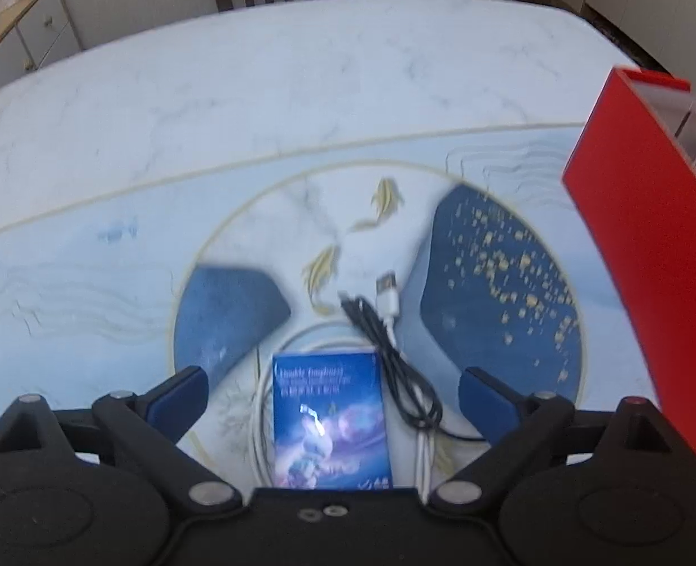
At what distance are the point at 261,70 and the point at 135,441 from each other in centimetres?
38.0

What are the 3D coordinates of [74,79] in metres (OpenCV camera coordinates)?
(-0.336, -0.249, 0.393)

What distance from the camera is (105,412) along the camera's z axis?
0.080 meters

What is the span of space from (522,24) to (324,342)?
478mm

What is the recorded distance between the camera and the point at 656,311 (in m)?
0.200

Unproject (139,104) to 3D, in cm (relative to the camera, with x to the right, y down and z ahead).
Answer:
(-20.4, -17.4, 35.0)

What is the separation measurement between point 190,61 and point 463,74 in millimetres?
284

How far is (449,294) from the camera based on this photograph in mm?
245

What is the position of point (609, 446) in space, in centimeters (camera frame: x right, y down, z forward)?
(5.3, 3.3, 6.9)

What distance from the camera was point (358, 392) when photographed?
7.45 inches

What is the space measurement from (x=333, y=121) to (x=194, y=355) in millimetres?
212

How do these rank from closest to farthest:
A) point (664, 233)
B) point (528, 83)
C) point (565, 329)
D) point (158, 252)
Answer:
point (664, 233)
point (565, 329)
point (158, 252)
point (528, 83)

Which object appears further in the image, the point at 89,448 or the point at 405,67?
the point at 405,67

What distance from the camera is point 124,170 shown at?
0.996 feet

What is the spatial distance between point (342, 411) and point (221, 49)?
39.6cm

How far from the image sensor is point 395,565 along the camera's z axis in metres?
0.047

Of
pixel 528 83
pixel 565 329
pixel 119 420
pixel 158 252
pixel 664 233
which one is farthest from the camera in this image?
pixel 528 83

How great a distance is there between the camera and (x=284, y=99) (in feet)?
1.120

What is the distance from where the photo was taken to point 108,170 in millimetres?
305

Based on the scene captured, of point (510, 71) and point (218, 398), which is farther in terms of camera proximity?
point (510, 71)

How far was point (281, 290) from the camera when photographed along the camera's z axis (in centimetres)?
24.8

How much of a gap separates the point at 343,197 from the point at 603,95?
7.54 inches
